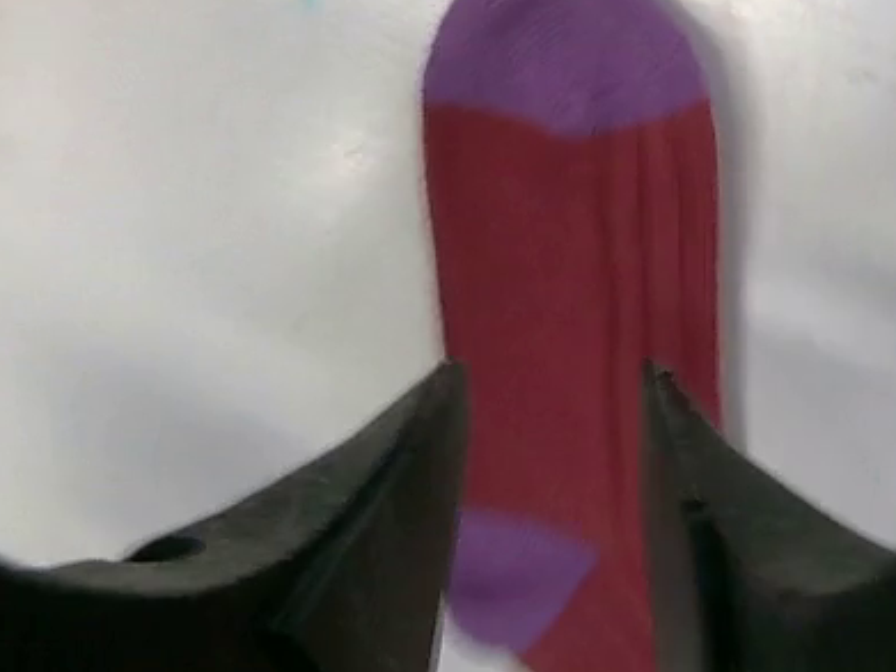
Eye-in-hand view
- The crimson sock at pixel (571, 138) within 0.2 m of the fingers' ends?
A: Yes
B: No
- A
